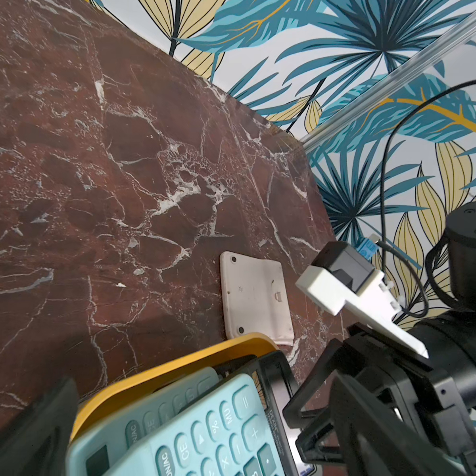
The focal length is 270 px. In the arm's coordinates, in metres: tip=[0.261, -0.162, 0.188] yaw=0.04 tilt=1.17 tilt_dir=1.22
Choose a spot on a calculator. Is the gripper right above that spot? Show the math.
Calculator: at (98, 448)
Where the gripper would land: (51, 400)
Offset right in the picture ~ 0.016 m
Offset up in the picture ~ -0.026 m
Picture right, in the arm's axes = (cos(yaw), sin(yaw)) = (cos(0.04), sin(0.04)) = (0.999, 0.040)
Picture up, in the arm's axes = (-sin(yaw), cos(yaw)) = (-0.040, 0.999)
Move = offset right * picture right + offset up * picture up = 0.016 * (0.999, 0.040) + (-0.026) * (-0.040, 0.999) = (0.017, -0.025) m
Goal = tip + move = (0.261, -0.162) + (0.017, -0.025) = (0.278, -0.187) m
Distance to move = sqrt(0.017**2 + (-0.025)**2) = 0.030 m
Lined up (within 0.02 m)? 0.030 >= 0.02, so no
